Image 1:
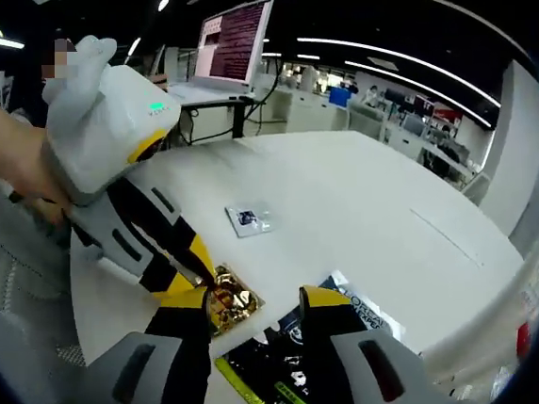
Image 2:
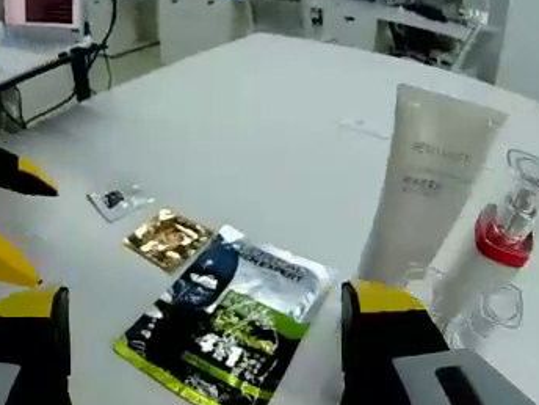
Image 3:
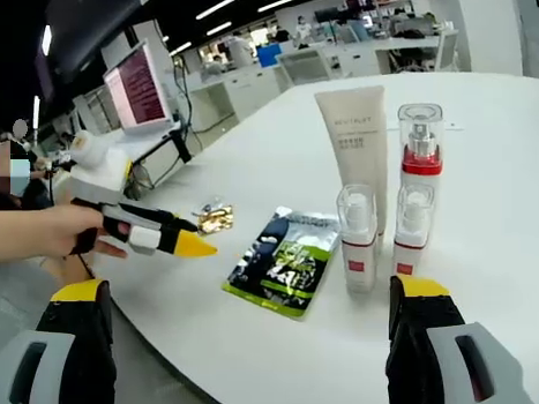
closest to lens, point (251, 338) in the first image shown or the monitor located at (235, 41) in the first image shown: point (251, 338) in the first image shown
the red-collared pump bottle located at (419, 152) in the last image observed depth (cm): 17
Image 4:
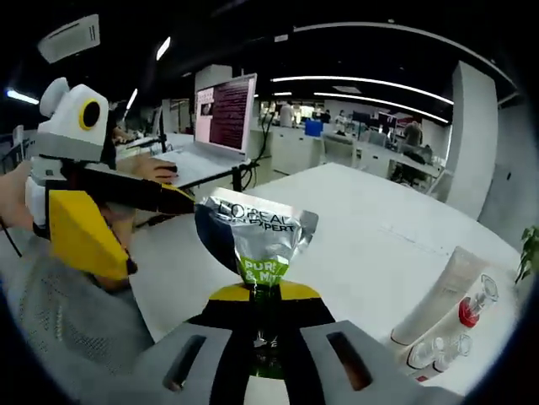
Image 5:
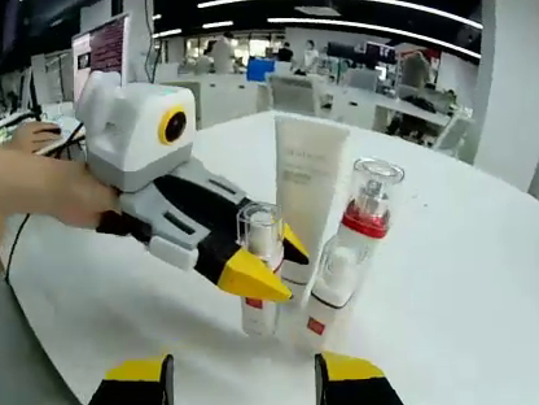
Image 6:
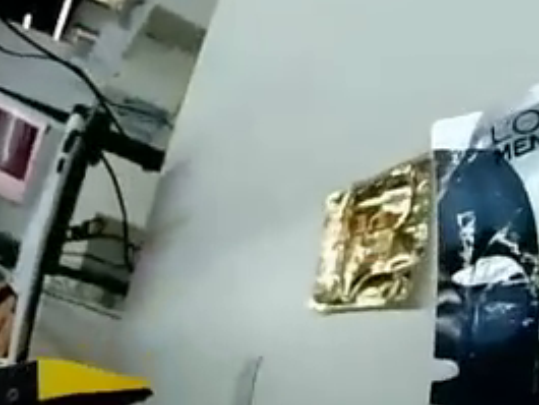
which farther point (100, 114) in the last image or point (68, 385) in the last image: point (100, 114) in the last image
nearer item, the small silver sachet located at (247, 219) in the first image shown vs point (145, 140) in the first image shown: point (145, 140) in the first image shown
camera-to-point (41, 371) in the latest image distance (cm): 15
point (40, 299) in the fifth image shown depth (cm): 24
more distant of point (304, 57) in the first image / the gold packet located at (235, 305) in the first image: point (304, 57) in the first image
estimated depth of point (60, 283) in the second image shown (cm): 25
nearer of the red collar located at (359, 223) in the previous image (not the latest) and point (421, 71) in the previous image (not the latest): red collar located at (359, 223) in the previous image (not the latest)
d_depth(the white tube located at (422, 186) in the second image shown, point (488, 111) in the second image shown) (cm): 3
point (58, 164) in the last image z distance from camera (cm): 40
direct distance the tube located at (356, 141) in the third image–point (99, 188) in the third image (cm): 26
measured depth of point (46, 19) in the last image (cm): 470
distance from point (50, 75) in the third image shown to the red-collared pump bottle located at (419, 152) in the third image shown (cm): 159
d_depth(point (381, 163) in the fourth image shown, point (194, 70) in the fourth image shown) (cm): 146
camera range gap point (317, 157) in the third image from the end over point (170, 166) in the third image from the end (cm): 204
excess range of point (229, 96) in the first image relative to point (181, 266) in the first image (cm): 17
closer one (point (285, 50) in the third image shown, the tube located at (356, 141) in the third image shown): tube located at (356, 141) in the third image shown
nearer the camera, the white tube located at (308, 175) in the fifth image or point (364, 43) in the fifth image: white tube located at (308, 175) in the fifth image
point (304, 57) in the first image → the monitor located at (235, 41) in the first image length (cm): 573
